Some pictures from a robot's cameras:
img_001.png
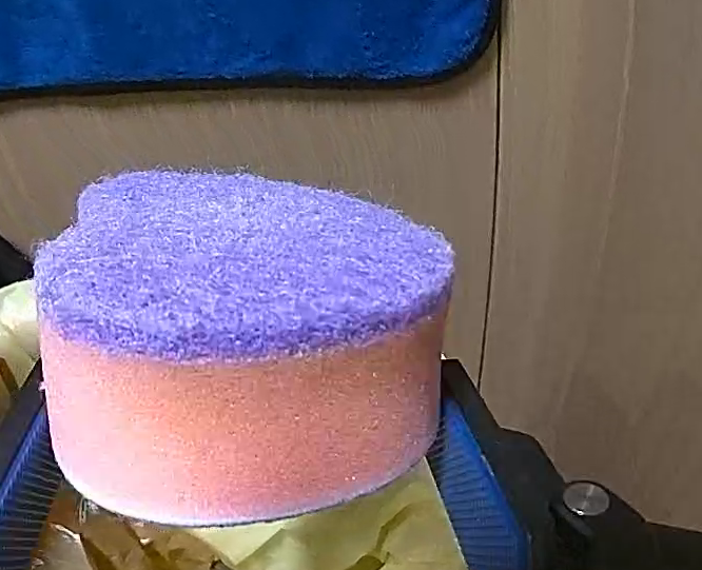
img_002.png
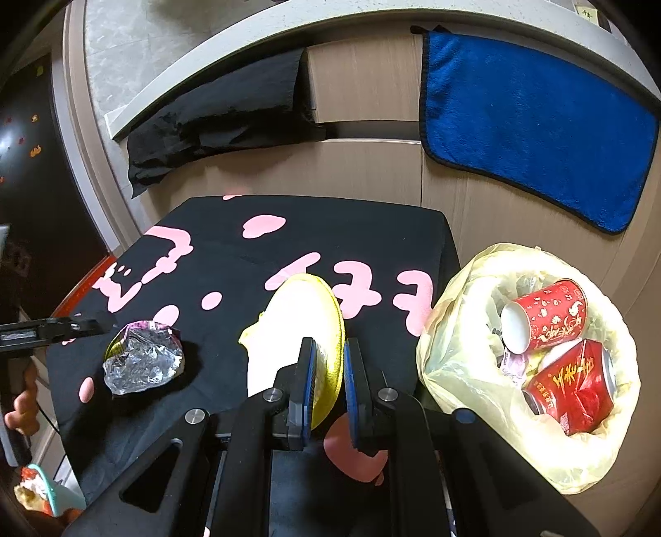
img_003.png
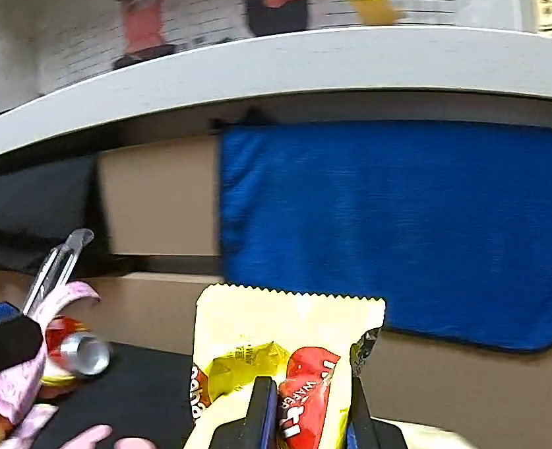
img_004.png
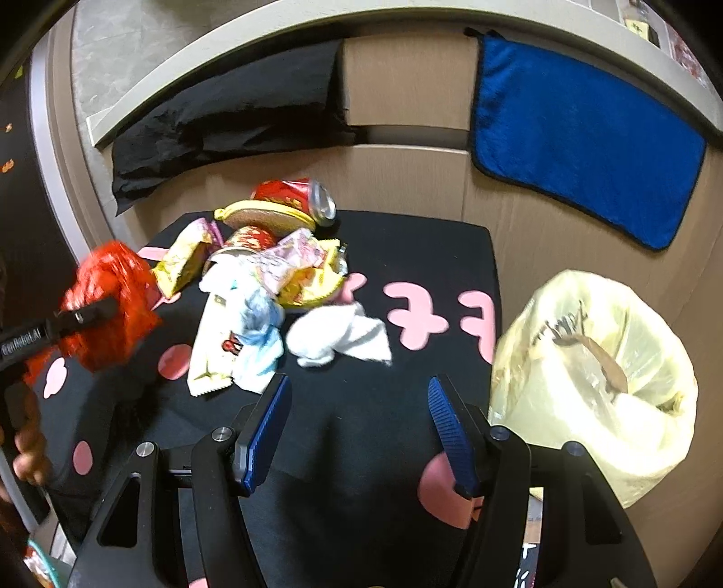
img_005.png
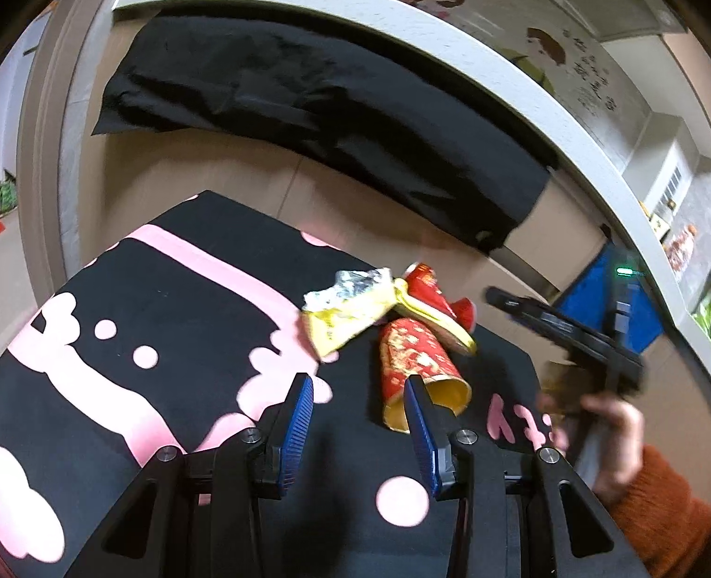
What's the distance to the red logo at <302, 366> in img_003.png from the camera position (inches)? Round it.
Around 5 inches.
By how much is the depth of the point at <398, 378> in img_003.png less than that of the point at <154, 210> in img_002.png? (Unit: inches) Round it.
13 inches.
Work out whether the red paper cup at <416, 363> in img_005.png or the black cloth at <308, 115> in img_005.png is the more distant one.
The black cloth.
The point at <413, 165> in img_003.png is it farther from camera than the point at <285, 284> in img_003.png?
No.
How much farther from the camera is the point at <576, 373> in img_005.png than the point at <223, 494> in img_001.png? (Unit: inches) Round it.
4 inches.
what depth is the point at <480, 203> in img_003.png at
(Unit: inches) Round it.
Around 13 inches.
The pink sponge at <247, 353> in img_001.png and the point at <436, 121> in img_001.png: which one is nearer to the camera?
The pink sponge at <247, 353> in img_001.png.
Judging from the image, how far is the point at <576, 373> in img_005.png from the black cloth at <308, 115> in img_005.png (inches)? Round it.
Around 14 inches.
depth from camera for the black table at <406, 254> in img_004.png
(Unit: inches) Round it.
Around 12 inches.
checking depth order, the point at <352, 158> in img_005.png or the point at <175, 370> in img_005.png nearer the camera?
The point at <175, 370> in img_005.png.
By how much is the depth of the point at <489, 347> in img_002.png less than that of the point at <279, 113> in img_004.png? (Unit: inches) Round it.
5 inches.
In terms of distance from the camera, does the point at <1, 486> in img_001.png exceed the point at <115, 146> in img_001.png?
No.
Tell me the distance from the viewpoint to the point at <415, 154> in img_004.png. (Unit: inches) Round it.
Around 12 inches.
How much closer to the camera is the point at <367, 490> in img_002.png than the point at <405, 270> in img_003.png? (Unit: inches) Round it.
9 inches.
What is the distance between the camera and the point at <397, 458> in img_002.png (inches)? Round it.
Around 2 inches.
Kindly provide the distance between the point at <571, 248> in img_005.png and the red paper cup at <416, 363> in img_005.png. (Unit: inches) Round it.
Around 14 inches.
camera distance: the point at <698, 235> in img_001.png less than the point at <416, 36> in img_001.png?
Yes.
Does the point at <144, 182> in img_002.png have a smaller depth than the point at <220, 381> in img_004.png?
No.
